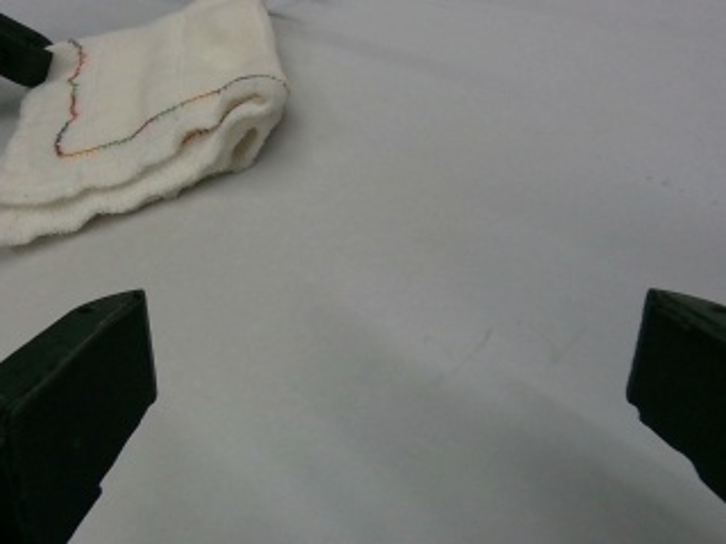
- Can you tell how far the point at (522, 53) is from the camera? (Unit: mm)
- 218 mm
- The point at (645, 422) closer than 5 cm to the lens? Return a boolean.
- false
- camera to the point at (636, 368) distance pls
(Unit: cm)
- 9 cm
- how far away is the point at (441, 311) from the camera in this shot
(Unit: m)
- 0.15 m
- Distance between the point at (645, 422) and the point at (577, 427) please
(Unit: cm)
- 4 cm
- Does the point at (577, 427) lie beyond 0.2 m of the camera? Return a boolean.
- false
